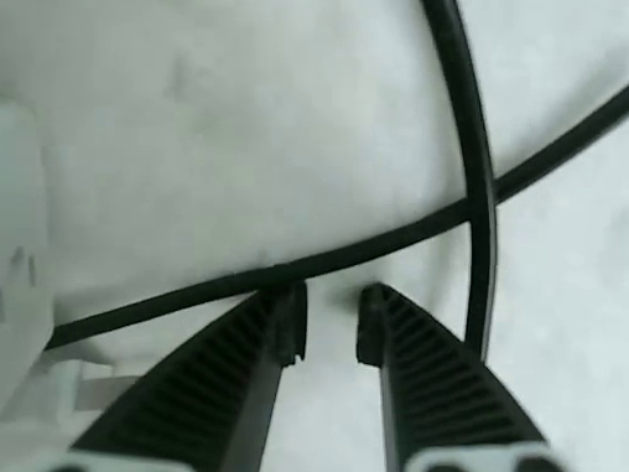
Measured in 3D, the distance from point 294,239 to point 504,333 is 5.9 cm.
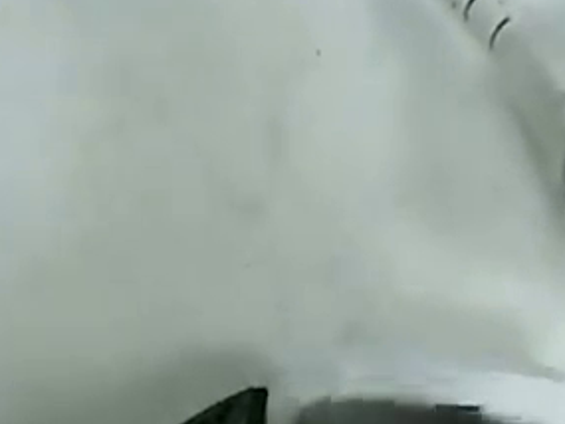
Measured in 3D, the distance from point 486,341 to point 187,26 is 7.5 cm.
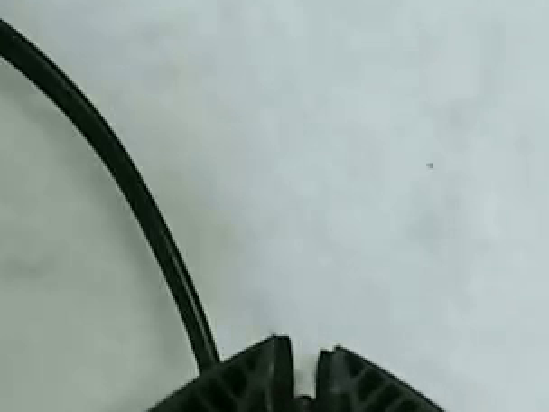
Measured in 3D, the distance from point 118,152 to point 271,306 is 4.1 cm.
